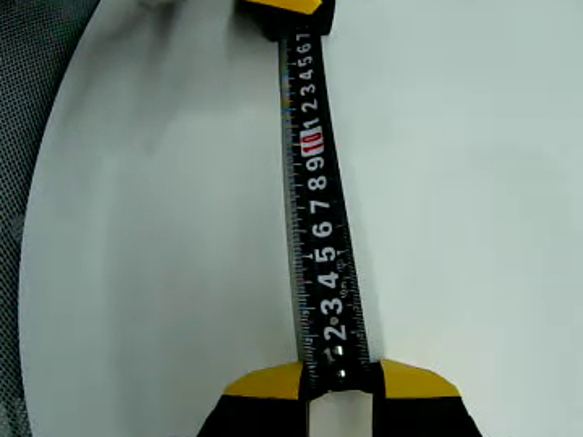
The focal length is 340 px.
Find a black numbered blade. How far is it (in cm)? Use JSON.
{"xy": [332, 335], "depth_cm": 10.9}
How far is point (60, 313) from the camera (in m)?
0.13
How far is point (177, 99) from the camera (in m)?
0.17
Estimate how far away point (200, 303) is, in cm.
13.3
